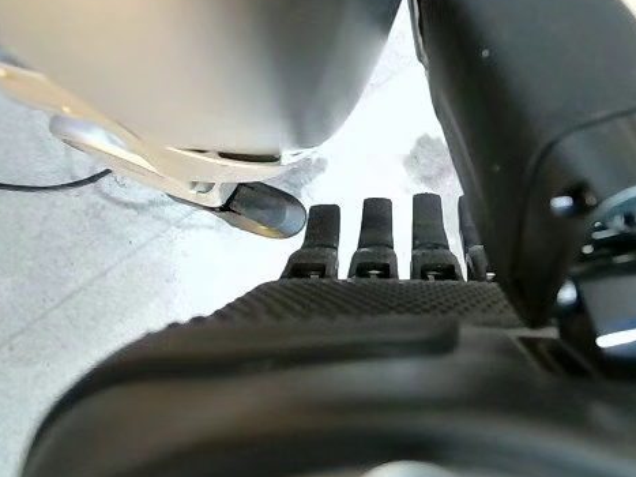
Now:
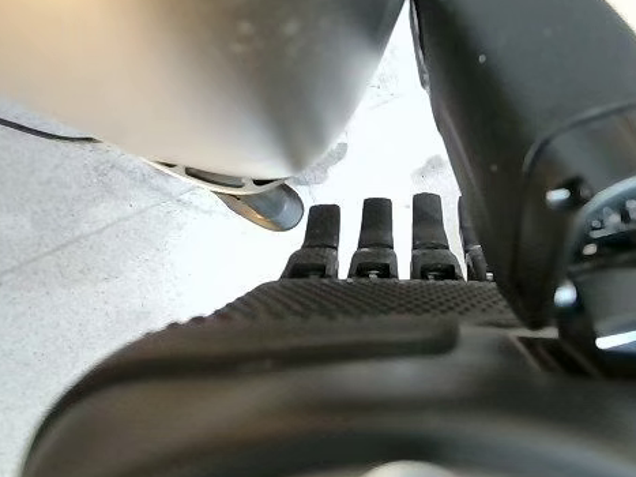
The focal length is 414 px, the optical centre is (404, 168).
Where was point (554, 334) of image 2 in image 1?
on the gripper
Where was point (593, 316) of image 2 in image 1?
on the gripper
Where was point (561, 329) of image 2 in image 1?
on the gripper
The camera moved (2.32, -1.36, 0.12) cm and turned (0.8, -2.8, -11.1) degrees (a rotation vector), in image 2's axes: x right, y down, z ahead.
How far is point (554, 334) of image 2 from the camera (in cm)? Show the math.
Match in image 1: it moves with the camera, so can't triangulate
Depth ≈ 5.6 cm
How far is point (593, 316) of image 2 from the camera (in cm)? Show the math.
Match in image 1: it moves with the camera, so can't triangulate
Depth ≈ 5.0 cm
